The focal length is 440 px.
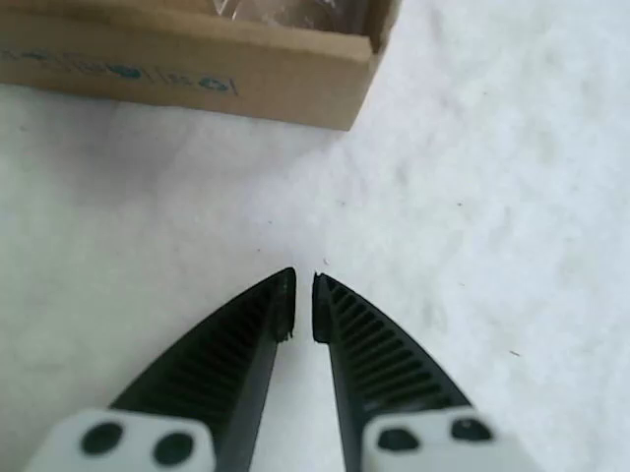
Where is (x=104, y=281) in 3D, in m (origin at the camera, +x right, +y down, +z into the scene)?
(-0.071, 0.015, 0.145)

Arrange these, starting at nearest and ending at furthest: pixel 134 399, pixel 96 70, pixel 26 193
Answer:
pixel 134 399
pixel 96 70
pixel 26 193

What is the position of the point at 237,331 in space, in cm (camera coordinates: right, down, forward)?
(-2.1, 2.3, 10.7)

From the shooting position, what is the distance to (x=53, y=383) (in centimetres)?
14.2

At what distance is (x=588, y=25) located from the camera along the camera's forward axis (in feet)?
0.492

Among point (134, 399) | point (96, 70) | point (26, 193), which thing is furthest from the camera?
point (26, 193)

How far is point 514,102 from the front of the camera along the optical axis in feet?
0.486

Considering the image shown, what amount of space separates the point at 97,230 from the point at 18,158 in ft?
0.124

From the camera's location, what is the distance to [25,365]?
143mm

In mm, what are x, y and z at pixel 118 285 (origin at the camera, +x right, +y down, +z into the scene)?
(-67, 16, 145)

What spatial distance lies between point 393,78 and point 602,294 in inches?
3.88

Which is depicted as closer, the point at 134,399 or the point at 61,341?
the point at 134,399

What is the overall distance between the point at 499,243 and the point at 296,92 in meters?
0.081

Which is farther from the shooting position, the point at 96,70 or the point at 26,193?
the point at 26,193

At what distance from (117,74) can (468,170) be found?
0.110m

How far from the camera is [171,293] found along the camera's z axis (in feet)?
0.475

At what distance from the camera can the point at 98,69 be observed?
0.123 meters

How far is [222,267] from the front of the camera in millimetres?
146

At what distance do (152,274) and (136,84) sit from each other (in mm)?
59

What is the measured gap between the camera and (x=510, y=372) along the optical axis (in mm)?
144

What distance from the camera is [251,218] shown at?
0.147 metres

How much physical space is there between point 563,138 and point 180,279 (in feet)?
0.439
